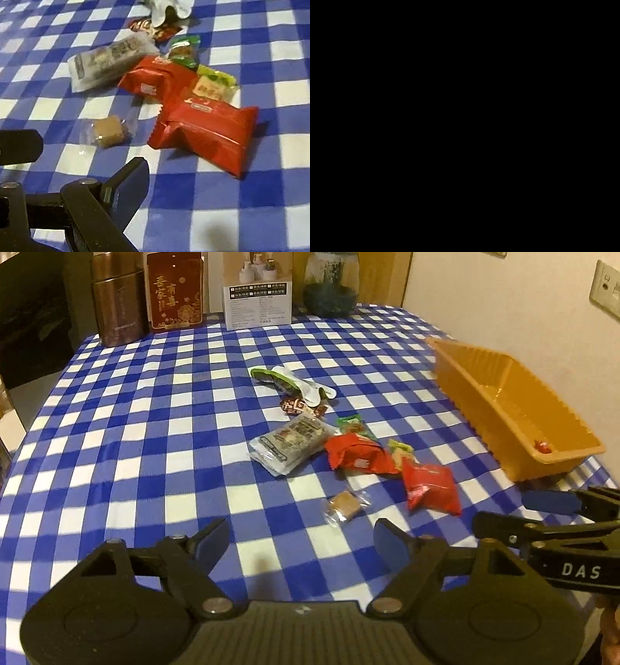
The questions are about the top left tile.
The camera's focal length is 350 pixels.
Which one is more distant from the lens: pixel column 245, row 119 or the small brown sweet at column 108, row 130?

The farther one is the small brown sweet at column 108, row 130.

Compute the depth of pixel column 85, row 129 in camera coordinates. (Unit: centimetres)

Close to 29.0 centimetres.

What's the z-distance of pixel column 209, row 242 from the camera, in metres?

0.193 metres or so.

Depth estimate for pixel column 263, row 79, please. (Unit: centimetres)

The depth is 27.2 centimetres.

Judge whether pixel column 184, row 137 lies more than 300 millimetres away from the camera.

No

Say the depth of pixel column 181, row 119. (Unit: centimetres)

22.7 centimetres, roughly.

